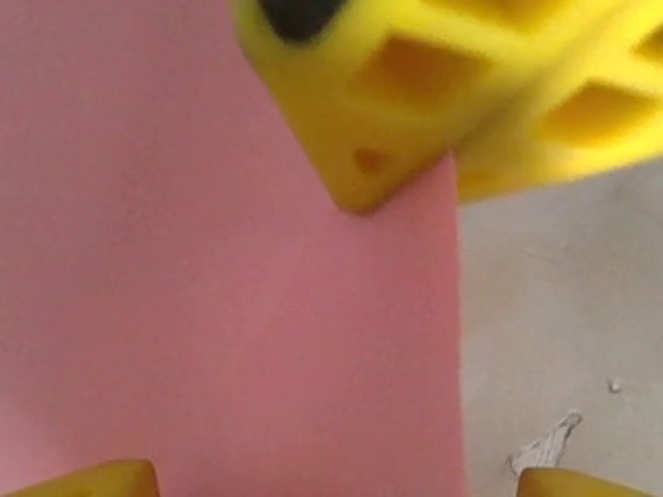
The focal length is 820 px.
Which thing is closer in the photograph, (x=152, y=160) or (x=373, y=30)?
(x=373, y=30)

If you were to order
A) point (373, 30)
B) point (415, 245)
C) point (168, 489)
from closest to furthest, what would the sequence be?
point (373, 30), point (415, 245), point (168, 489)

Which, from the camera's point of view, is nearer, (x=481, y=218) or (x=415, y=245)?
(x=415, y=245)

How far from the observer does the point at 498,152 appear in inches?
3.06

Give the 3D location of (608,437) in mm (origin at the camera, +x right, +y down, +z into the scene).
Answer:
(39, 26, 115)

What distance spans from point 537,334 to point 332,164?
0.192 feet

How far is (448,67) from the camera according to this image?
66 mm

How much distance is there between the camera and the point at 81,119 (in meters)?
0.142

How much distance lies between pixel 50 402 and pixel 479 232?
0.071 metres

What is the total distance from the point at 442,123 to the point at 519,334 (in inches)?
2.37

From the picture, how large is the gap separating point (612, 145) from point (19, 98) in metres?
0.110

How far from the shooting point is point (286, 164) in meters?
0.126

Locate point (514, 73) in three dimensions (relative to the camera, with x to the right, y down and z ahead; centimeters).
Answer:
(1.5, -1.4, 6.5)

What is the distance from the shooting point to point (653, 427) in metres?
0.115

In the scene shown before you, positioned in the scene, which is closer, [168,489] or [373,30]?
[373,30]

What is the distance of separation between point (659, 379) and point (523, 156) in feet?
0.181

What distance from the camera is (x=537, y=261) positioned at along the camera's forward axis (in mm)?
127

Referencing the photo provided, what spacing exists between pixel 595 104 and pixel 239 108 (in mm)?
73

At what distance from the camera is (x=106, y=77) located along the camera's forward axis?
0.145 m

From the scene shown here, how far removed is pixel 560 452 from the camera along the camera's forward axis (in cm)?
11.6

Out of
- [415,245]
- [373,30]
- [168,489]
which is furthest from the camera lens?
[168,489]

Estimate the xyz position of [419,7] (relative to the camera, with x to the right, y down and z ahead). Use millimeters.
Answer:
(6, -17, 56)

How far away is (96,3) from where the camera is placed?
0.509ft
